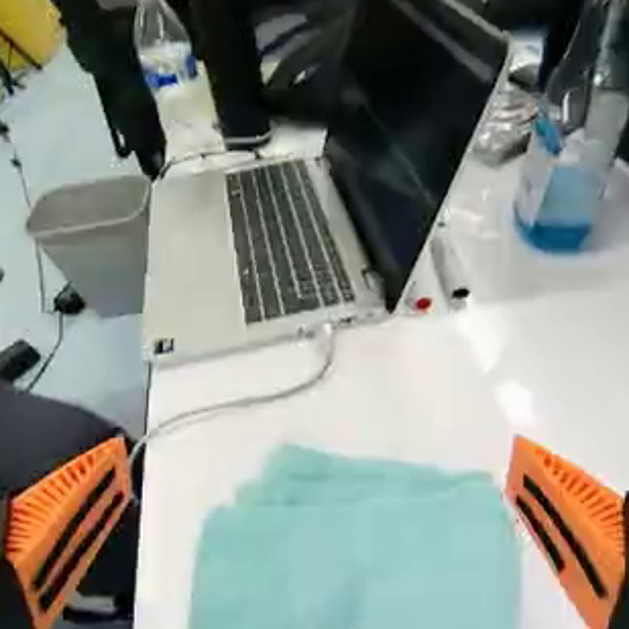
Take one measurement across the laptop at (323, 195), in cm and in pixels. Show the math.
Physical size ~ 35.2 cm
Edge pixels: (164, 363), (487, 24)
Size in the image = sqrt((487 - 164)**2 + (363 - 24)**2) = 468 px
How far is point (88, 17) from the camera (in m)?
1.098
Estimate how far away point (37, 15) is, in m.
3.484
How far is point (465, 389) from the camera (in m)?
0.381
